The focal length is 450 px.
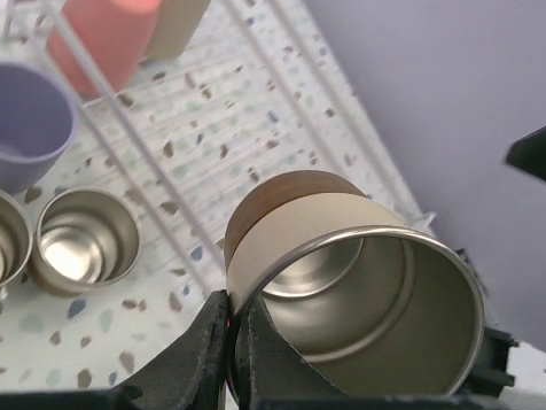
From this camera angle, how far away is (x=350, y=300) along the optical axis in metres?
0.180

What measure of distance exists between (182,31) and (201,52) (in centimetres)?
13.1

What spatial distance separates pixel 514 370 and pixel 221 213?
35.2 cm

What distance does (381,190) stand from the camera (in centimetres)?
71.4

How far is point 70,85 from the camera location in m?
0.400

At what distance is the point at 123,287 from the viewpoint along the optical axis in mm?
414

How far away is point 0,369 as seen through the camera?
334 mm

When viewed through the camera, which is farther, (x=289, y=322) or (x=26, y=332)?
(x=26, y=332)

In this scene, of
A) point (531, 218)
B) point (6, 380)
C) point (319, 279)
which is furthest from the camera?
point (531, 218)

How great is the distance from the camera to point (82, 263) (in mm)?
397

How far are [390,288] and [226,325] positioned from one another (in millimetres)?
82

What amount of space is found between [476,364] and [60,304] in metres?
0.420

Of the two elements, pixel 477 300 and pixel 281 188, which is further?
pixel 281 188

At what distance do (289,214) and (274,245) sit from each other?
0.018 meters

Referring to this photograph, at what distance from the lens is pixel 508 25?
2.069 ft

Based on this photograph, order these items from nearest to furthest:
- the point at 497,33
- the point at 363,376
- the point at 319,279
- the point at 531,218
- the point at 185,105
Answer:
the point at 363,376 < the point at 319,279 < the point at 185,105 < the point at 497,33 < the point at 531,218

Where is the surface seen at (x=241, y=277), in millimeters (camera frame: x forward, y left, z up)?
(130, 9, -21)

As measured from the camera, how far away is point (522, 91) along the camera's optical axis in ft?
2.122

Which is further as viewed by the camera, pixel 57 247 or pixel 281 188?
pixel 57 247

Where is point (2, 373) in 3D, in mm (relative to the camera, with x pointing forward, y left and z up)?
(334, 210, -131)

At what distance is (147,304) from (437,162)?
0.547 metres

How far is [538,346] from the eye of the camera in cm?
75.4

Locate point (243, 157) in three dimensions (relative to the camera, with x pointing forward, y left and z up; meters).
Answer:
(0.560, 0.037, 0.058)
